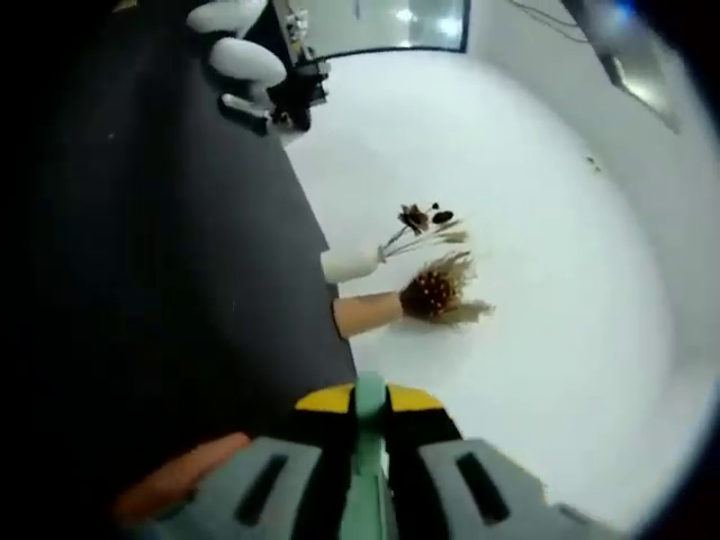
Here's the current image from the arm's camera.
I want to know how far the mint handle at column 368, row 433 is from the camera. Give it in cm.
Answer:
8.8
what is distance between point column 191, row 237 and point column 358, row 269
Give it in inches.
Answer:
15.9
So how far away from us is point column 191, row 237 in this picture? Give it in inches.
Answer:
3.8
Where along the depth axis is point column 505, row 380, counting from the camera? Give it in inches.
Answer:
20.2
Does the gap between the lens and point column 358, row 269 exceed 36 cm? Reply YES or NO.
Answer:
YES
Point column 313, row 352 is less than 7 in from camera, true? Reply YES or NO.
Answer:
NO
